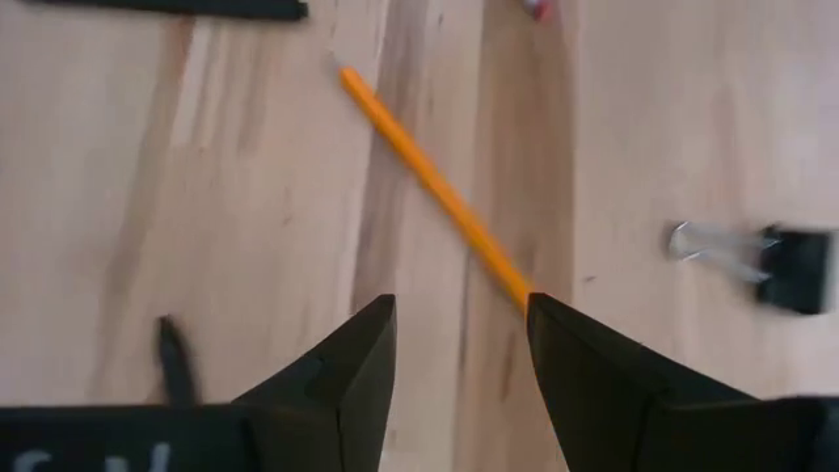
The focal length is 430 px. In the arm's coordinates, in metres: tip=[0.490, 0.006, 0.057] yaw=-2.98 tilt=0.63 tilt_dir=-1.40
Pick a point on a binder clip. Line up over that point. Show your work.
Binder clip: pixel (791, 277)
Spot straight below the gripper: (454, 324)
Error right in the picture ≈ 0.128 m
Error up in the picture ≈ 0.017 m
Picture right, in the arm's axes = (cos(yaw), sin(yaw)) = (cos(-2.98), sin(-2.98)) = (-0.987, -0.161)
Picture up, in the arm's axes = (-sin(yaw), cos(yaw)) = (0.161, -0.987)
Move = error right * picture right + error up * picture up = 0.128 * (-0.987, -0.161) + 0.017 * (0.161, -0.987) = (-0.124, -0.037) m
New position = tip + move = (0.490, 0.006) + (-0.124, -0.037) = (0.366, -0.031) m
Length of the move = sqrt((-0.124)^2 + (-0.037)^2) = 0.129 m
Lined up before moving (within 0.02 m)? 0.129 >= 0.02, so no
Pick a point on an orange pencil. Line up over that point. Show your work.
Orange pencil: pixel (481, 241)
Spot straight below the gripper: (454, 324)
Error right in the picture ≈ 0.011 m
Error up in the picture ≈ 0.031 m
Picture right, in the arm's axes = (cos(yaw), sin(yaw)) = (cos(-2.98), sin(-2.98)) = (-0.987, -0.161)
Picture up, in the arm's axes = (-sin(yaw), cos(yaw)) = (0.161, -0.987)
Move = error right * picture right + error up * picture up = 0.011 * (-0.987, -0.161) + 0.031 * (0.161, -0.987) = (-0.006, -0.032) m
New position = tip + move = (0.490, 0.006) + (-0.006, -0.032) = (0.484, -0.026) m
Length of the move = sqrt((-0.006)^2 + (-0.032)^2) = 0.033 m
Lined up before moving (within 0.02 m)? 0.033 >= 0.02, so no
